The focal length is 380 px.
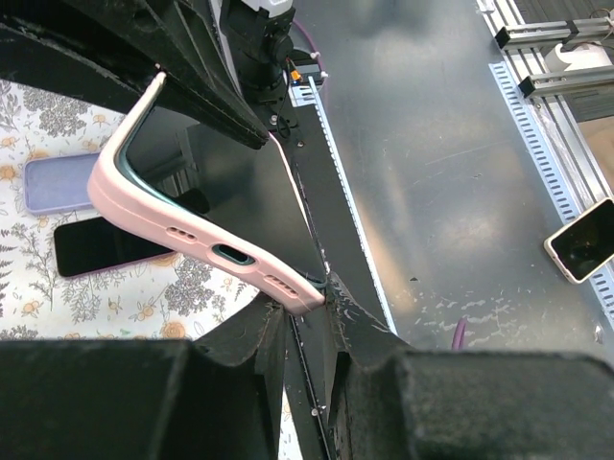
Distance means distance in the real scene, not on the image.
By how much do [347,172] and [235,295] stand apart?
0.243 metres

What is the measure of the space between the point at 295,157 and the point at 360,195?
0.360 feet

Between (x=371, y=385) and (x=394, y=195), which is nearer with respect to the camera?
(x=371, y=385)

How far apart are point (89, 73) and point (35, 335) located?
16.00 inches

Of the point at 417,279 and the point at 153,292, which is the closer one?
the point at 153,292

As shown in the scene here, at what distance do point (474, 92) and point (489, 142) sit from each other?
0.098m

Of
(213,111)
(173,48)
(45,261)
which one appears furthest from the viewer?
(45,261)

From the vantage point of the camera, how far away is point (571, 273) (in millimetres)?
563

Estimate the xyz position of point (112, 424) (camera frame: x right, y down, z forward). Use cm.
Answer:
(-1.6, 1.5, 3.0)

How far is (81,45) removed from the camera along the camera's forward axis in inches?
5.92

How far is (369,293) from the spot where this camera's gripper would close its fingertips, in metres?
0.376

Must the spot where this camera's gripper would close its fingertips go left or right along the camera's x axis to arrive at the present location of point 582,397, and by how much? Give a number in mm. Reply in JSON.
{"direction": "right", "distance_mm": 25}

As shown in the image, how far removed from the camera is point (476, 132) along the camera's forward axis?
24.61 inches

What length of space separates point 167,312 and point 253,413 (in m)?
0.435

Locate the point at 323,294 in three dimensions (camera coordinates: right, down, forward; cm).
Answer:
(0.5, 1.9, 11.7)

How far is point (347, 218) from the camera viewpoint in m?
0.538

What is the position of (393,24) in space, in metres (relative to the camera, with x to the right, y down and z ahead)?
(0.153, -0.375, 0.665)

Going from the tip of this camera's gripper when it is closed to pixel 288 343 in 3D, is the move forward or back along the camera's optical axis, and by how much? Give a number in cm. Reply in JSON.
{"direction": "forward", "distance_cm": 33.0}

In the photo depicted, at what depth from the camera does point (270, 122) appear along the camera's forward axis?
0.552 metres

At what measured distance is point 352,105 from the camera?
59.9cm

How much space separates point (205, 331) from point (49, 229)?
23.7 cm

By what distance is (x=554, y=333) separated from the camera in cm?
54.1

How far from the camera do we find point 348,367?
0.219 ft

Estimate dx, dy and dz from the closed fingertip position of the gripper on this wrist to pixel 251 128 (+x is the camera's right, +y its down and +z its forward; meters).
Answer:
(-0.027, -0.073, 0.043)

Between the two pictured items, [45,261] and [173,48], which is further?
[45,261]

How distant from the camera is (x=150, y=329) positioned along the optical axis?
45.4 centimetres

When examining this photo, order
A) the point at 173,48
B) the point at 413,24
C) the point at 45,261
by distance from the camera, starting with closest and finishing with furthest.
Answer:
1. the point at 173,48
2. the point at 45,261
3. the point at 413,24
